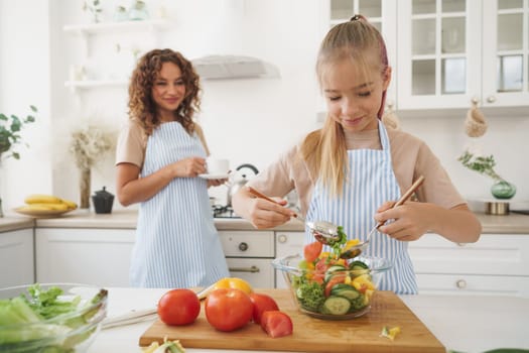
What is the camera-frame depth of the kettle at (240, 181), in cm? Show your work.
Opposite edges: (256, 167), (226, 203)
Actual span parallel to the image plane ≈ 24.4 cm
Apparent span = sqrt((256 - 226)^2 + (203 - 167)^2) = 47 px
Focal length ≈ 430 px
Depth = focal length * actual span / apparent span = 430 * 24.4 / 47 = 223.2 cm
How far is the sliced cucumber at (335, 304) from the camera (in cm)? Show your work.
Opposite edges: (323, 305), (350, 305)
Actual span parallel to the image plane ≈ 5.0 cm
Apparent span = 350 - 323 = 27 px
Depth = focal length * actual span / apparent span = 430 * 5.0 / 27 = 79.6 cm
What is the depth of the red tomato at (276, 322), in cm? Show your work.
Opposite edges: (260, 324), (292, 324)
Actual span parallel to the image plane ≈ 5.4 cm
Apparent span = 292 - 260 = 32 px
Depth = focal length * actual span / apparent span = 430 * 5.4 / 32 = 72.6 cm
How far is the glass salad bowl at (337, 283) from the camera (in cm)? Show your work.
Opposite edges: (272, 262), (388, 266)
Actual span parallel to the image plane ≈ 21.1 cm
Apparent span = sqrt((388 - 272)^2 + (266 - 262)^2) = 116 px
Depth = focal length * actual span / apparent span = 430 * 21.1 / 116 = 78.2 cm
